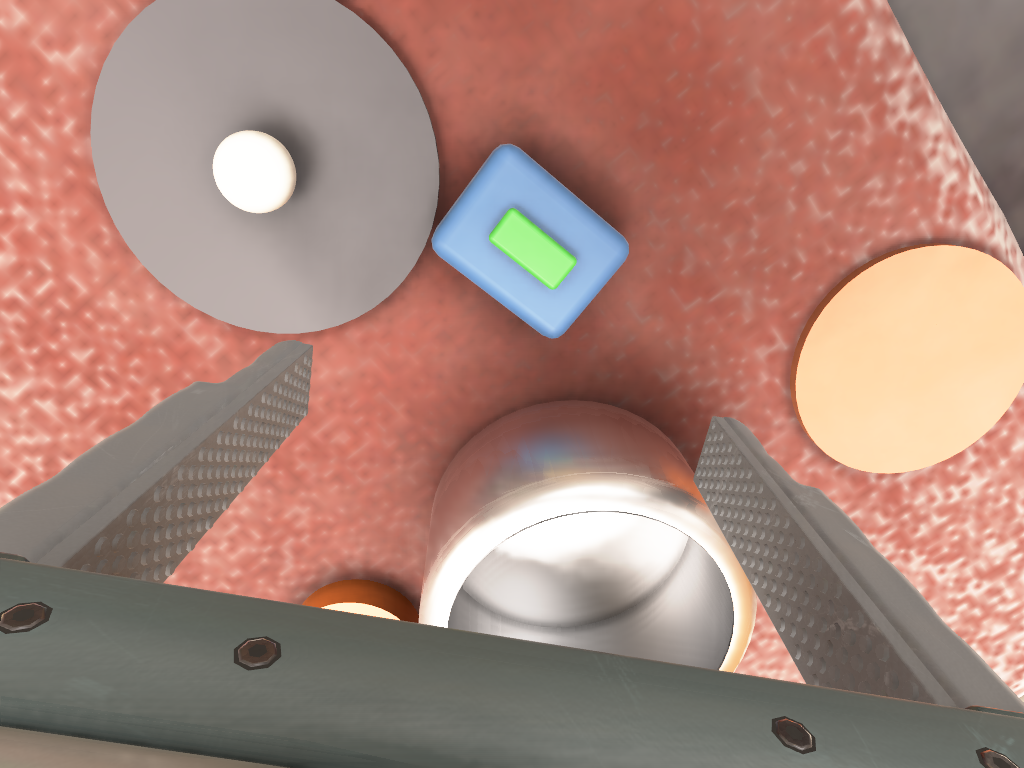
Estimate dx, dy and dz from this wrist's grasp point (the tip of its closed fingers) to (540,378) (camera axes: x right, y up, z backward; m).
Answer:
(0.013, 0.012, -0.057)

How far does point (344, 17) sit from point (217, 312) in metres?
0.11

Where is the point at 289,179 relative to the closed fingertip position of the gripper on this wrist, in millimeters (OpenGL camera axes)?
(-72, 77, -3)

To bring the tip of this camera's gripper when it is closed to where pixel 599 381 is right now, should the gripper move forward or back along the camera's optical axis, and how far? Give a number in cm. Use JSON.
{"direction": "forward", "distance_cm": 5.9}

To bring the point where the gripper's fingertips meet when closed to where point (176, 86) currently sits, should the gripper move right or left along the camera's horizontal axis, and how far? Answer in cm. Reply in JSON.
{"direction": "left", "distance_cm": 11.2}

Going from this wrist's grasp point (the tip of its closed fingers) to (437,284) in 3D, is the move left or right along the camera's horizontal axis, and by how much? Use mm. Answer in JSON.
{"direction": "left", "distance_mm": 28}

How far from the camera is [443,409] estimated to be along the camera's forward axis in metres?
0.27

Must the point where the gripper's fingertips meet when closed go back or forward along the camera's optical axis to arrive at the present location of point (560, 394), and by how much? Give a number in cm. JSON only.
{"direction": "forward", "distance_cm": 6.0}

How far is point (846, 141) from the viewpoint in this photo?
0.24 meters

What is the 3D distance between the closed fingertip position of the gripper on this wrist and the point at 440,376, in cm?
6.3

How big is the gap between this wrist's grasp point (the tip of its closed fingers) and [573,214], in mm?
72

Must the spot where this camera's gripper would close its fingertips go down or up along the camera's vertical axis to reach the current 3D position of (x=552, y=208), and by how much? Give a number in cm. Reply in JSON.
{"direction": "up", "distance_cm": 7.0}

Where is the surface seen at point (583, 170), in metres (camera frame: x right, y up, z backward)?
(0.026, 0.079, -0.237)

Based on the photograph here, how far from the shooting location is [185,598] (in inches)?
2.86

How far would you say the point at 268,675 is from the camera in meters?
0.07

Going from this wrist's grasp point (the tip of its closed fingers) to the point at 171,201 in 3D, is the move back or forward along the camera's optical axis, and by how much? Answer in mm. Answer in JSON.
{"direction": "forward", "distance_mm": 21}

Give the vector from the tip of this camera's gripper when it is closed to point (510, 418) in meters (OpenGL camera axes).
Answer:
(0.000, -0.004, -0.054)

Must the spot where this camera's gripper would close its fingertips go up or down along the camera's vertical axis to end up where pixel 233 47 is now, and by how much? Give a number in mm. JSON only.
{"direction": "up", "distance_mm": 122}

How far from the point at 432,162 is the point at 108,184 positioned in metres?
0.11

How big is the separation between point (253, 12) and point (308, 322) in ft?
0.34
